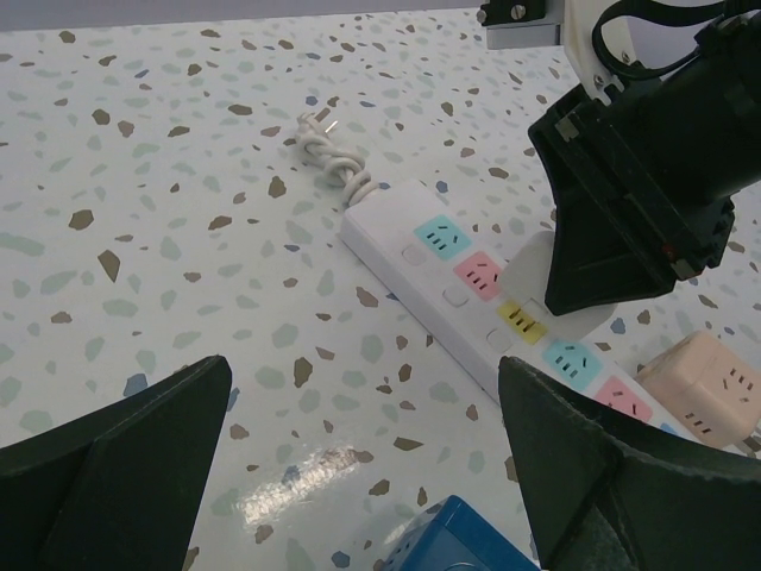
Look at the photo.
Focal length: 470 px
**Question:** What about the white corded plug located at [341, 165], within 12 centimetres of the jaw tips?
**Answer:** no

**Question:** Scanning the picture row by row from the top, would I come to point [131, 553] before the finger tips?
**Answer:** no

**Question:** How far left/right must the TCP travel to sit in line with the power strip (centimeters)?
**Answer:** right 2.0 centimetres

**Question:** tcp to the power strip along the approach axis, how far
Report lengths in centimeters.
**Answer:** approximately 17.7 centimetres

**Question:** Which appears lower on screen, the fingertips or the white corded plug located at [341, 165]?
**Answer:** the fingertips

